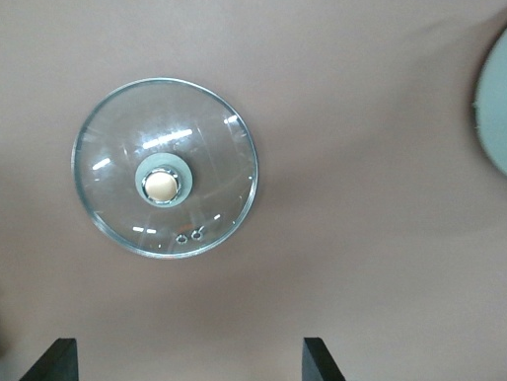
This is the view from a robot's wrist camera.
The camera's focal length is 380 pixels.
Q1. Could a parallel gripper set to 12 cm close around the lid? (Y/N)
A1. N

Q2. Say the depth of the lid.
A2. 44.5 cm

